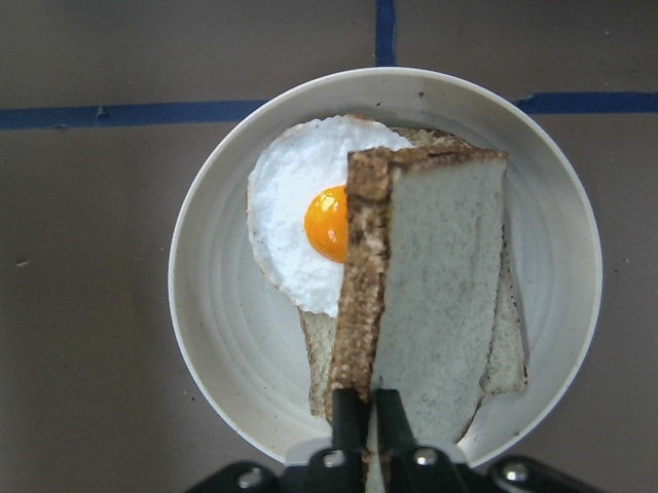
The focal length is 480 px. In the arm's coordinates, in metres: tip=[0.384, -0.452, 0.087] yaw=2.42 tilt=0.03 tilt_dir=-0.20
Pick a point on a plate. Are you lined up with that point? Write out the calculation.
Plate: at (236, 326)
Where the gripper would land: (358, 333)
Gap right in the picture ≈ -0.061 m
Gap up in the picture ≈ 0.007 m
Picture right, in the arm's axes = (cos(yaw), sin(yaw)) = (cos(2.42), sin(2.42)) = (-0.751, 0.661)
Picture up, in the arm's axes = (-sin(yaw), cos(yaw)) = (-0.661, -0.751)
Move = gap right * picture right + gap up * picture up = -0.061 * (-0.751, 0.661) + 0.007 * (-0.661, -0.751) = (0.041, -0.046) m
Target = tip + move = (0.384, -0.452) + (0.041, -0.046) = (0.425, -0.498) m
Distance to move = sqrt(0.041^2 + (-0.046)^2) = 0.062 m
Lined up (within 0.02 m)? 0.062 >= 0.02, so no
